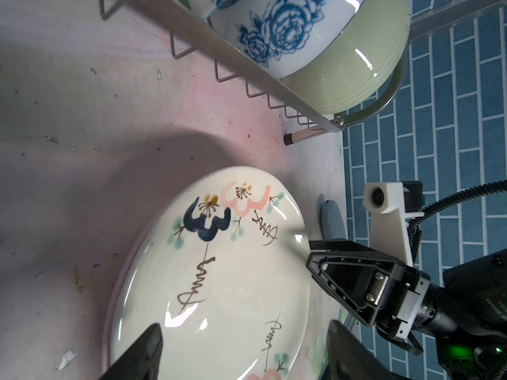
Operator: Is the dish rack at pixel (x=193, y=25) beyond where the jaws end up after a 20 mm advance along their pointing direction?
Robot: Yes
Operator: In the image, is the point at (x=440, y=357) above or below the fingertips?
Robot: Below
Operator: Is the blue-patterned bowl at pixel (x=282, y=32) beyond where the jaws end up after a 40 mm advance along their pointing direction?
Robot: Yes
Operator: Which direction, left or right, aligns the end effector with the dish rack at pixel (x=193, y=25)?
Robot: Left!
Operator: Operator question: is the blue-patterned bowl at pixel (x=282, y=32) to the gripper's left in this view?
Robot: No
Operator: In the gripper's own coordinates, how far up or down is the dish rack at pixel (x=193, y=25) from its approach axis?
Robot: Up by 110 mm
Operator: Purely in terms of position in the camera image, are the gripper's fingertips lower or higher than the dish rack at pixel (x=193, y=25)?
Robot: Lower
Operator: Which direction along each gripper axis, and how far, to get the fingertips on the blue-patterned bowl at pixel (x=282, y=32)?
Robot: Right by 21 mm, up by 113 mm, forward by 71 mm
